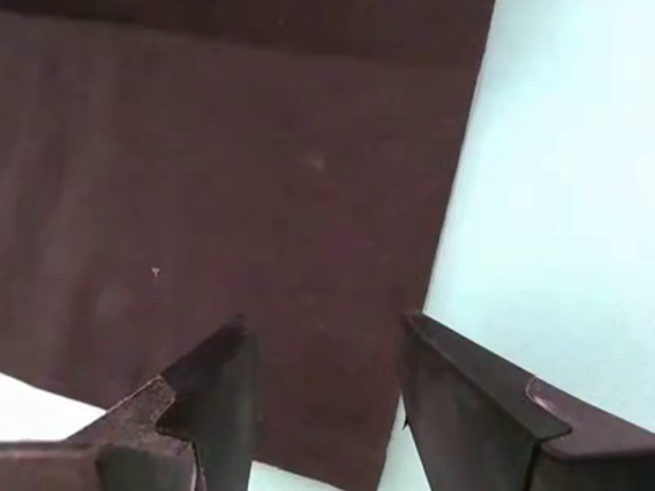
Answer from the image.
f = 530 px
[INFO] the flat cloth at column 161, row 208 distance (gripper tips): 7.7 cm
